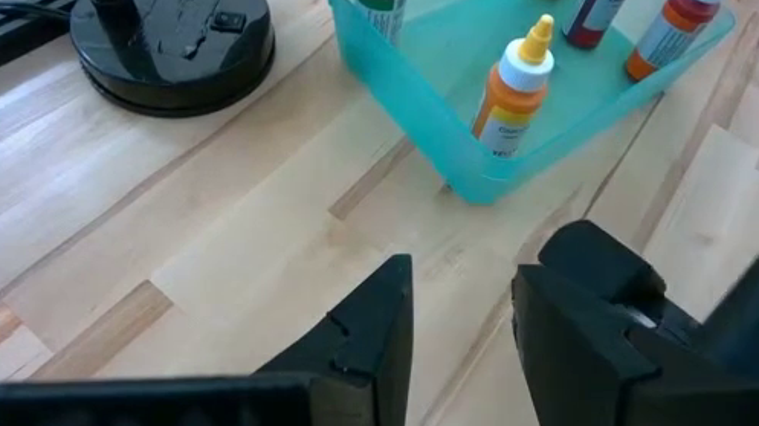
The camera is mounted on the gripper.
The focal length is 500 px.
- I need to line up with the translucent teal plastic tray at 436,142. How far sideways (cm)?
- 0.4 cm to the left
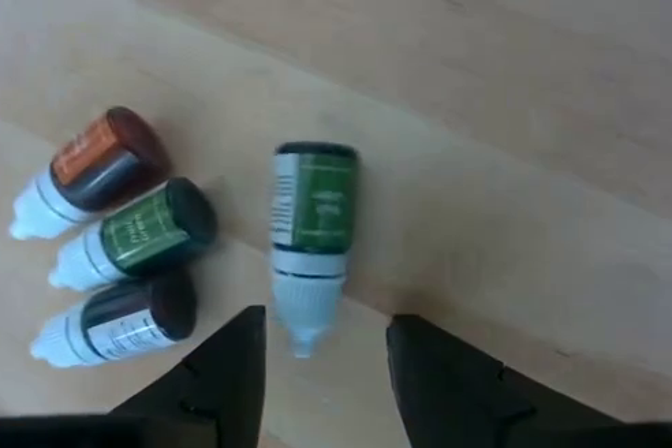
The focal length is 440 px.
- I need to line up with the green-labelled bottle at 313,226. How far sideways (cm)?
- 0.6 cm to the left
